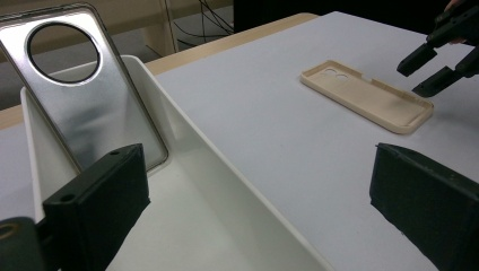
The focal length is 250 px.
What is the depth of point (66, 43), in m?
1.345
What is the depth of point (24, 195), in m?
0.236
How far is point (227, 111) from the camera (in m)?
0.329
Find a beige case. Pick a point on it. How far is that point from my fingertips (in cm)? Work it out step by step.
Where the fingertips would meet: at (260, 151), depth: about 11.4 cm
Beige case: at (391, 106), depth: about 32.7 cm
Forward = object depth - fingertip depth = 32.7 - 11.4 = 21.3 cm
Right of the fingertips: about 19.4 cm
Down from the fingertips: about -4.6 cm
Distance = sqrt(forward^2 + right^2 + down^2) = sqrt(21.3^2 + 19.4^2 + (-4.6)^2) = 29.2 cm
